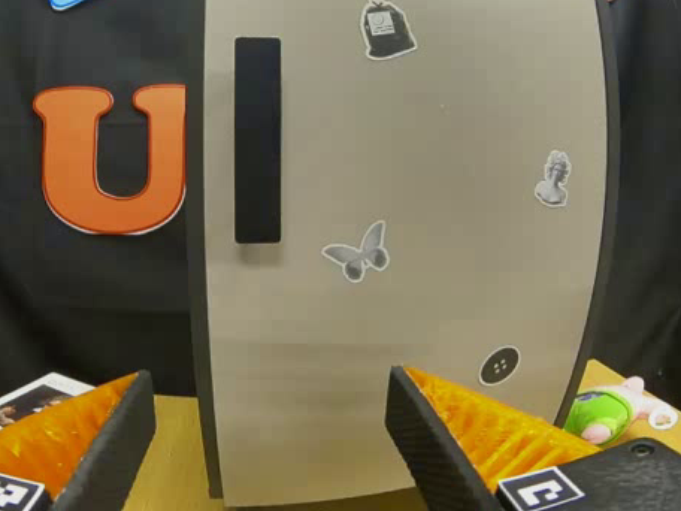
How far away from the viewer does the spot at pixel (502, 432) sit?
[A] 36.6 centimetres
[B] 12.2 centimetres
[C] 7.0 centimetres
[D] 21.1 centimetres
[B]
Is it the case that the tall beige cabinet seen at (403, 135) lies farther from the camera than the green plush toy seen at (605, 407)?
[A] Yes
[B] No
[B]
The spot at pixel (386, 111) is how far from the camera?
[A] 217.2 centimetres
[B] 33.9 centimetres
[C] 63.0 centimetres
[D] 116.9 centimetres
[B]
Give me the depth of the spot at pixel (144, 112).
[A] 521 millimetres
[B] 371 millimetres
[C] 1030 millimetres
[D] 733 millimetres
[D]
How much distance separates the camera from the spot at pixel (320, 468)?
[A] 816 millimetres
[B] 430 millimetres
[B]
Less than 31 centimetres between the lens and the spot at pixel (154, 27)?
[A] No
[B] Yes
[A]
